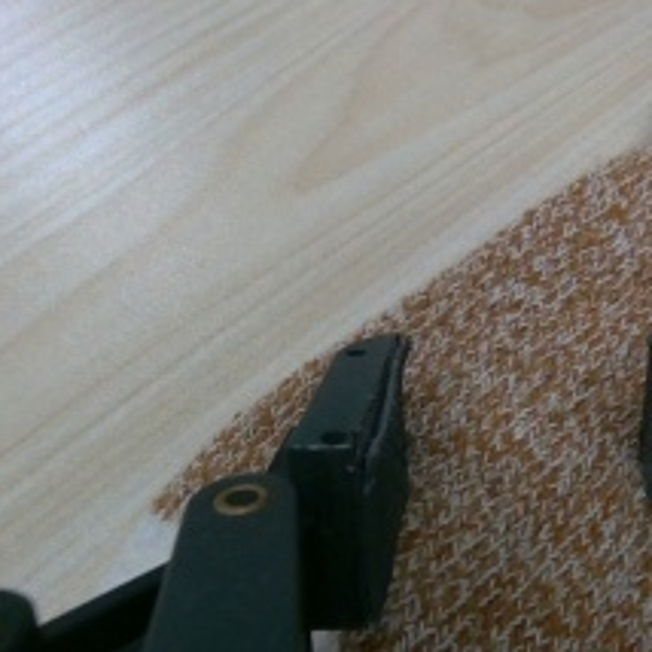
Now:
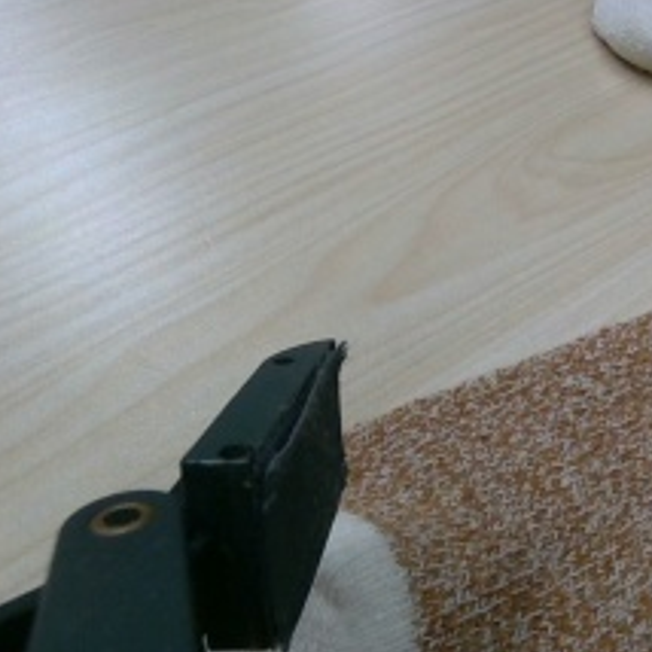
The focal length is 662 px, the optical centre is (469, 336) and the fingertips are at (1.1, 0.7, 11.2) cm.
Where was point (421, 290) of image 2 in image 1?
[353, 169]
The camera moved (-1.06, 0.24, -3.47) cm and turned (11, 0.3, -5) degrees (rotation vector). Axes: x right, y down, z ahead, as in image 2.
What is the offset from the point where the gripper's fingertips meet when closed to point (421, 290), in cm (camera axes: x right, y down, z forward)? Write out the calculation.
In image 1: (353, 169)
Lens distortion: small
With the camera's turn undone = (353, 169) rotated by (-11, -0.3, 5) degrees = (362, 290)
Disparity in x = 362 - 421 = -59 px
Pixels from centre = 362 - 469 = -107 px
Depth = (focal length × move right - pixels from centre × move ahead) / disparity = (662 × (-1.06) - (-107) × (-3.47)) / (-59) = (-701.72 - 371.29) / (-59) = -1073.01 / (-59) = 18.2 cm
Right of the camera = (x - centre x) × depth / focal length = (421 - 469) × 18.2 / 662 = -1.3 cm
Down from the camera = (y - centre y) × depth / focal length = (290 - 336) × 18.2 / 662 = -1.3 cm
Offset = (right, down, depth) - fingertips = (-1.3, -1.3, 18.2) - (1.1, 0.7, 11.2) = (-2.4, -2.0, 7.0) cm
Between the fingers? no
